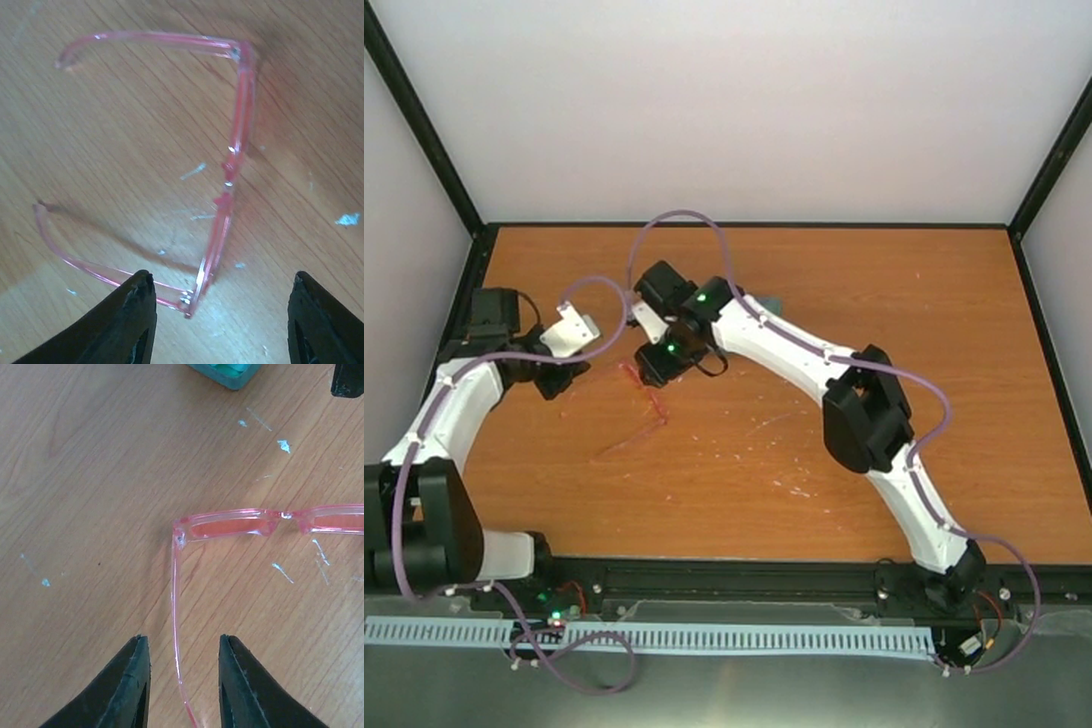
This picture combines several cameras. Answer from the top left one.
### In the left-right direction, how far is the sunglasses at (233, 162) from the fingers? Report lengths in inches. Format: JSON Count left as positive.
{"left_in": -0.3}

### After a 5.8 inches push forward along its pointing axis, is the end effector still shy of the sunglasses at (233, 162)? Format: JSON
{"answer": false}

